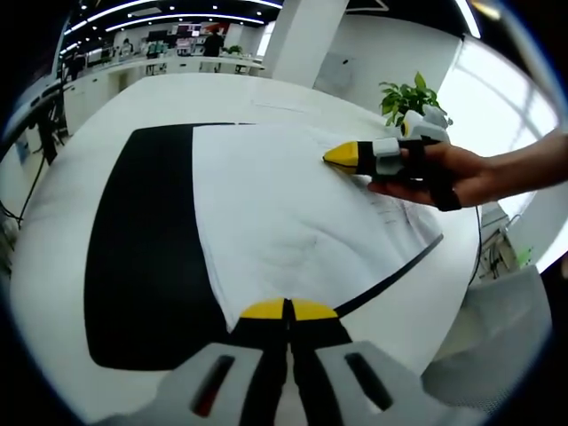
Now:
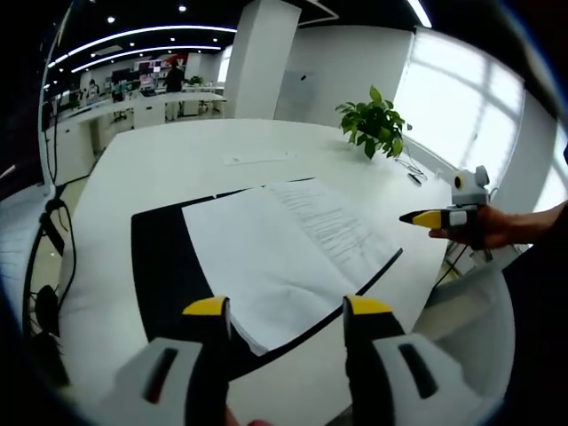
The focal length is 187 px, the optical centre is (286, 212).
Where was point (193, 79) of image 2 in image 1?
[232, 48]
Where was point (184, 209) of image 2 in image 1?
[195, 129]
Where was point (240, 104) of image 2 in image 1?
[277, 74]
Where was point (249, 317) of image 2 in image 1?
[244, 267]
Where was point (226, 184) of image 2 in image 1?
[250, 118]
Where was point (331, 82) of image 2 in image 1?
[373, 70]
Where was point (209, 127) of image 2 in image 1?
[243, 79]
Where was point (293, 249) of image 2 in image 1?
[325, 191]
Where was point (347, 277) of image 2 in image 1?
[393, 243]
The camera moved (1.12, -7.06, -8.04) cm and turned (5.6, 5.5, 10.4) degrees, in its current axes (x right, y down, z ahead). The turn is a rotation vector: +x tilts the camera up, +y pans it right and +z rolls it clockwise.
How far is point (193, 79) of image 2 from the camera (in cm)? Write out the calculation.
In image 1: (232, 48)
Lens distortion: too large to triangulate
Depth by eye: about 389.2 cm
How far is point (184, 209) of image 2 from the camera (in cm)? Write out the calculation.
In image 1: (195, 129)
Lens distortion: too large to triangulate
Depth by eye: about 32.6 cm
